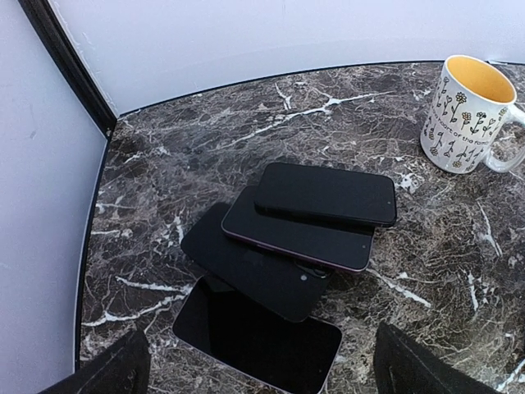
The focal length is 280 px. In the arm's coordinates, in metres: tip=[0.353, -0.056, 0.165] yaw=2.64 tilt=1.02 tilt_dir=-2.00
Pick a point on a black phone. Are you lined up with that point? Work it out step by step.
Black phone: pixel (289, 356)
Where the gripper would land, going straight down: (282, 357)
Gap right in the image ≈ 0.005 m
Gap up in the image ≈ 0.001 m
Image right, in the arm's axes = (cos(yaw), sin(yaw)) = (cos(2.64), sin(2.64)) = (-0.877, 0.481)
Image up, in the arm's axes = (-sin(yaw), cos(yaw)) = (-0.481, -0.877)
Move = gap right × image right + gap up × image up = 0.005 × (-0.877, 0.481) + 0.001 × (-0.481, -0.877) = (-0.005, 0.002) m
Goal = tip + move = (0.353, -0.056) + (-0.005, 0.002) = (0.348, -0.054) m
Length of the move = √((-0.005)² + 0.002²) = 0.005 m
Lined up (within 0.02 m)? 0.005 < 0.02, so yes
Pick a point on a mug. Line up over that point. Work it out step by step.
Mug: pixel (474, 98)
Where the gripper would land, going straight down: (282, 357)
Gap right in the image ≈ 0.201 m
Gap up in the image ≈ 0.179 m
Image right, in the arm's axes = (cos(yaw), sin(yaw)) = (cos(2.64), sin(2.64)) = (-0.877, 0.481)
Image up, in the arm's axes = (-sin(yaw), cos(yaw)) = (-0.481, -0.877)
Move = gap right × image right + gap up × image up = 0.201 × (-0.877, 0.481) + 0.179 × (-0.481, -0.877) = (-0.262, -0.060) m
Goal = tip + move = (0.353, -0.056) + (-0.262, -0.060) = (0.091, -0.116) m
Length of the move = √((-0.262)² + (-0.060)²) = 0.269 m
Lined up before moving (within 0.02 m)? 0.269 ≥ 0.02, so no
